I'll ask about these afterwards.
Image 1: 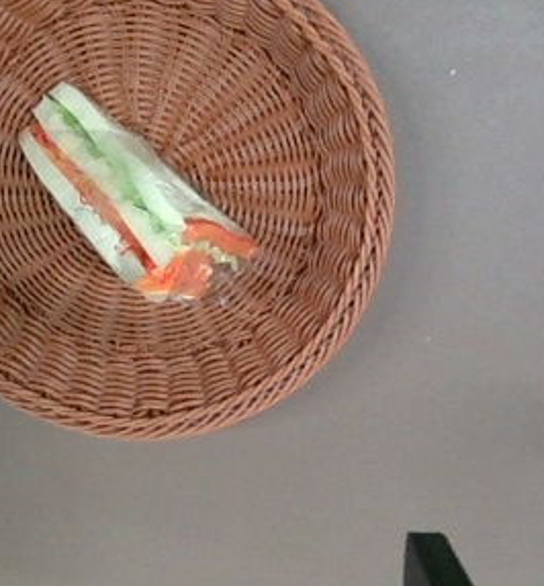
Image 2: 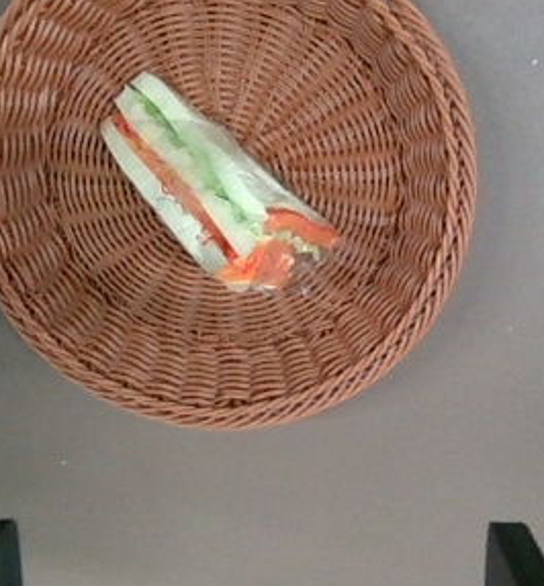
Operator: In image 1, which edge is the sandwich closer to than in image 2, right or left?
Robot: Left.
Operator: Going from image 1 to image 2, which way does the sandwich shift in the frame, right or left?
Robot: Right.
